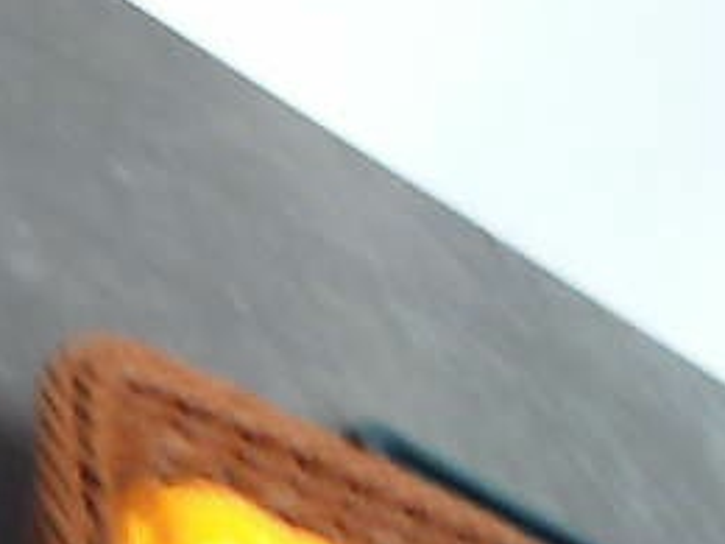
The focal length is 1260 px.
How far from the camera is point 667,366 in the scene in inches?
40.11

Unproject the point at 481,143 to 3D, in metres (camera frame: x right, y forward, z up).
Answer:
(0.082, 0.898, 0.090)

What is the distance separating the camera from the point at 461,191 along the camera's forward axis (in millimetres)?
921

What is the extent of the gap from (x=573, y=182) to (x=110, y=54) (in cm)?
39.6

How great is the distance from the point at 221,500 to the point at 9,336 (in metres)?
0.139

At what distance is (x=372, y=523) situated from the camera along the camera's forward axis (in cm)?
36.4

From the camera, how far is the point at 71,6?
2.243 ft

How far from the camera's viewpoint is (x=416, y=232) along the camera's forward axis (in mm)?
818

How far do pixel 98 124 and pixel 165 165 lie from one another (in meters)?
0.039

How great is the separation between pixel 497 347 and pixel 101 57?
0.926 ft

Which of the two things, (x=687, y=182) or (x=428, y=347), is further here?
(x=687, y=182)

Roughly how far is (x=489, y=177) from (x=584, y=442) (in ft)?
0.832

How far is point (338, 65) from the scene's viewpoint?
835mm

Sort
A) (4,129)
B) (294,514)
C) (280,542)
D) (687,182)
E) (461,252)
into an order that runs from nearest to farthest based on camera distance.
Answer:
(280,542), (294,514), (4,129), (461,252), (687,182)

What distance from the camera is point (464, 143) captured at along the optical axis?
895 mm

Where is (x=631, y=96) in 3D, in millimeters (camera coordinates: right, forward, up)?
(185, 905, 122)

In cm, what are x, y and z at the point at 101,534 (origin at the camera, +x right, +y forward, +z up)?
(-5.2, 24.8, -5.2)

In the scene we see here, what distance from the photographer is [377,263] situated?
0.715m

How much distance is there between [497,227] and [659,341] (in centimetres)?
20.7

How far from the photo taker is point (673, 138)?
93.7 centimetres

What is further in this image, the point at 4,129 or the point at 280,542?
the point at 4,129

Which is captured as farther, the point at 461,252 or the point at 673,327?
the point at 673,327

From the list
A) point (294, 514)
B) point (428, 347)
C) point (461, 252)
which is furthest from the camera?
point (461, 252)
